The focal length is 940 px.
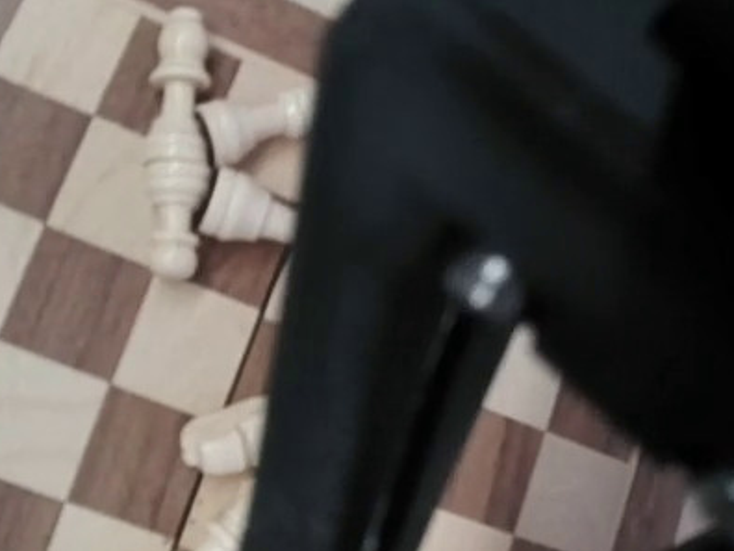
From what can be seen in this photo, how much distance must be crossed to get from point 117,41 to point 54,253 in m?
0.058

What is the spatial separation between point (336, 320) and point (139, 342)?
17.0 centimetres

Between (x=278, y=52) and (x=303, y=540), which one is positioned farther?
(x=278, y=52)

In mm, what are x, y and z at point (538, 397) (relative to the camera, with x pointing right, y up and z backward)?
(49, -35, -266)

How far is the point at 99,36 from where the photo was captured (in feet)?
0.780

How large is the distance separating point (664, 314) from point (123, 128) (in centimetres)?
20.2

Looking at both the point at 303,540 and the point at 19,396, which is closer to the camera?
the point at 303,540

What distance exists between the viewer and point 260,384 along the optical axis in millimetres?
239

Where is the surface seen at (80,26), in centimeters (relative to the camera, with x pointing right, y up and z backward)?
(-7.5, 6.5, -23.7)

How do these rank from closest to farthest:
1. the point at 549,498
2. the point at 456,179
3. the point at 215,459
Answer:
the point at 456,179, the point at 215,459, the point at 549,498

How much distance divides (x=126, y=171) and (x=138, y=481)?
0.254 ft

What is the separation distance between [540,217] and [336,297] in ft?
0.059

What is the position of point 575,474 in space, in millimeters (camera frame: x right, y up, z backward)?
(60, -57, -267)

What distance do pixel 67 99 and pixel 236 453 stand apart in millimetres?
99

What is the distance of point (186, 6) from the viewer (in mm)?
246

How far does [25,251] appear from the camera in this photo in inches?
8.84

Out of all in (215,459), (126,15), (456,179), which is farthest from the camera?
(126,15)

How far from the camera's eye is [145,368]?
23.0 centimetres

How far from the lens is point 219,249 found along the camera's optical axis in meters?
0.241

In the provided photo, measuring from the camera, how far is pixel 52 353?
0.223 metres

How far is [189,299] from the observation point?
0.236m

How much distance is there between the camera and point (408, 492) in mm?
95

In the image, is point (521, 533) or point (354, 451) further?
point (521, 533)
